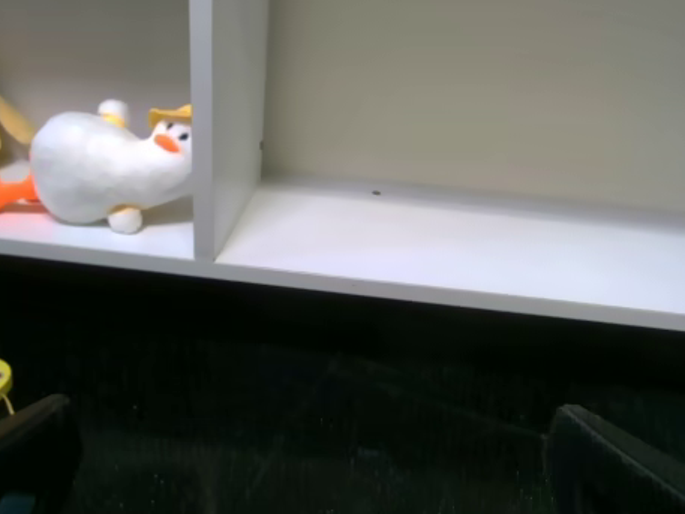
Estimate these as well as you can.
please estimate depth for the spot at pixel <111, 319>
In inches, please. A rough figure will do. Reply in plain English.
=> The depth is 14 inches.
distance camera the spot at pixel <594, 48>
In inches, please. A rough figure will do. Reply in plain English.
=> It's 17 inches away.
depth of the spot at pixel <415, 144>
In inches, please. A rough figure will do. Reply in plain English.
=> Looks like 19 inches.
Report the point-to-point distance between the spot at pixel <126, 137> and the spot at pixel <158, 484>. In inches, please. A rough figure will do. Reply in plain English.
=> Somewhere around 8 inches.
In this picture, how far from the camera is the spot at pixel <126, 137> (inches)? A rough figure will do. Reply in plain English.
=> Somewhere near 12 inches.
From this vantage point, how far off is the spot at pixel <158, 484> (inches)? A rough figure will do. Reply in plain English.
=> Roughly 10 inches.
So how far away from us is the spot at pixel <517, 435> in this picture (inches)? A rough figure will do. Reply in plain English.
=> The depth is 12 inches.
